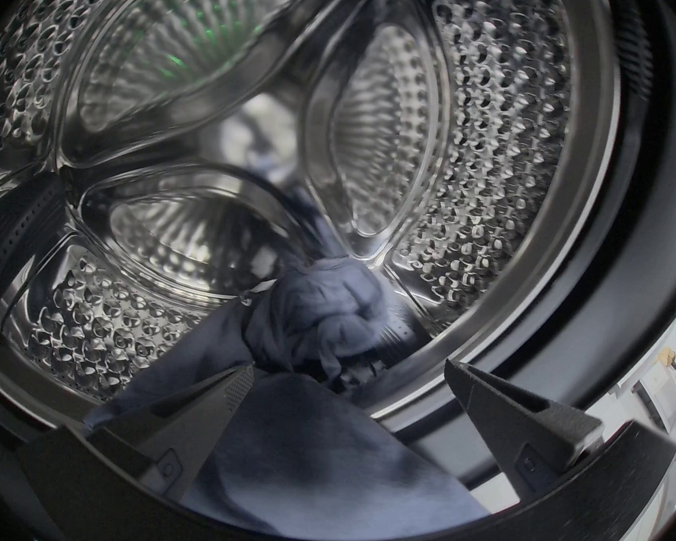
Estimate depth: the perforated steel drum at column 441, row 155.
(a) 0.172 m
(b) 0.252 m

b

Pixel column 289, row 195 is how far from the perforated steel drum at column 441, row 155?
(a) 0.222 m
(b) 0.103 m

a

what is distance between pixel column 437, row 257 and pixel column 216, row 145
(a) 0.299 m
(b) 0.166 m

a

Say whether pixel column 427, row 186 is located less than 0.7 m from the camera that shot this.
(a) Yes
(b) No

a

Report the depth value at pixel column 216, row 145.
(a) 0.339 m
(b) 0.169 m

b

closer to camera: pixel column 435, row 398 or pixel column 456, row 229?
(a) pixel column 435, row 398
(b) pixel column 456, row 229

a

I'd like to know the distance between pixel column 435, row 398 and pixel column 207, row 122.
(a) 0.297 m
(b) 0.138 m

a

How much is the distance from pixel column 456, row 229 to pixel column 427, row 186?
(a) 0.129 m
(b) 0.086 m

b

